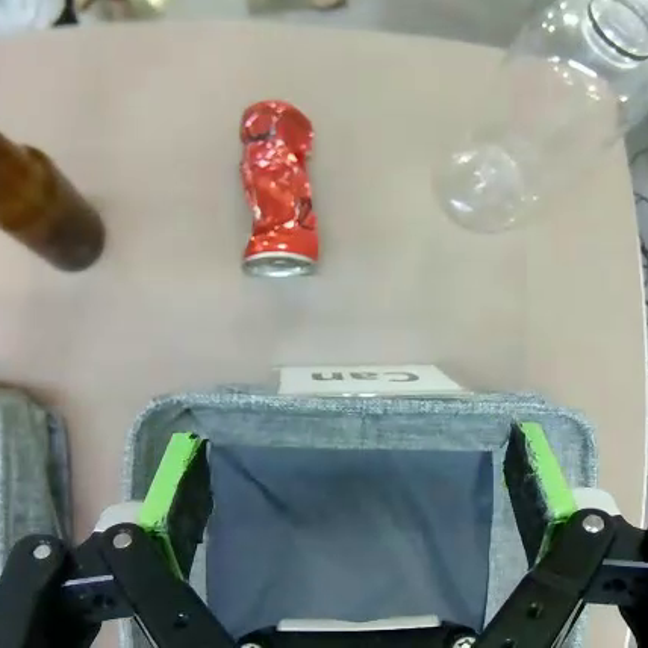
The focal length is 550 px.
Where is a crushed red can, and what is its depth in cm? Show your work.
Pixel: (276, 129)
Edge pixels: (277, 100), (280, 276)
Span in pixels = √((280 - 277)² + (276 - 100)²) = 176 px
Physical span ≈ 12.6 cm
Distance from the camera = focal length · physical span / span in pixels = 550 · 12.6 / 176 = 39.4 cm
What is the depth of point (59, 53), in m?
0.416
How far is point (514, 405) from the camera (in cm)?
32.0
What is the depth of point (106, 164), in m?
0.400
